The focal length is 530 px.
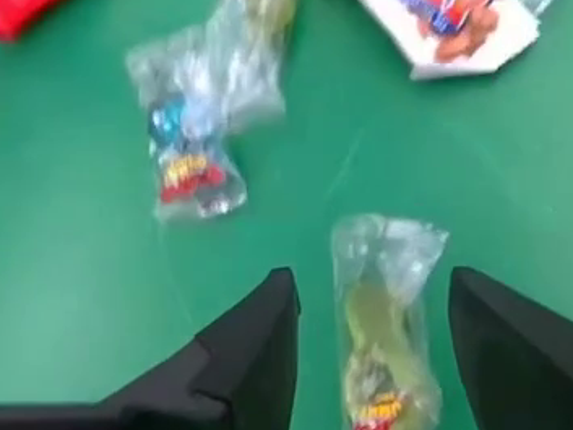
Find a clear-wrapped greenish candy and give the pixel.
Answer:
(383,346)

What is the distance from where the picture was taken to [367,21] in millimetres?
189

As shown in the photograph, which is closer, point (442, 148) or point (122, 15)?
point (442, 148)

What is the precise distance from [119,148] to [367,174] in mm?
102

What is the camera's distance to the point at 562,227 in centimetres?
15.2

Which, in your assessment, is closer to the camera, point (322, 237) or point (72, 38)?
point (322, 237)

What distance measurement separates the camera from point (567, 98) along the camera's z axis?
0.523ft

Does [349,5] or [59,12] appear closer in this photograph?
[349,5]

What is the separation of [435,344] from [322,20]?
12.3 cm

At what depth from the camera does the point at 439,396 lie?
0.491 feet

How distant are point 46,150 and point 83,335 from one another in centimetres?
8.1

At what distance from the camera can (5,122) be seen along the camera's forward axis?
0.238m

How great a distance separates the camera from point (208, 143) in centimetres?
18.9

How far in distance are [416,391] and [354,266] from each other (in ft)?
0.141

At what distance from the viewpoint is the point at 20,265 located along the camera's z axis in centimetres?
21.8

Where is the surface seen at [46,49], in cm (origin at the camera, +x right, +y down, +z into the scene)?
(-10.6, -7.4, 24.0)

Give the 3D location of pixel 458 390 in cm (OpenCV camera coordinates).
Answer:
(5.1, 5.2, 15.3)

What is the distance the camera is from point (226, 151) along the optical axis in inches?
7.49
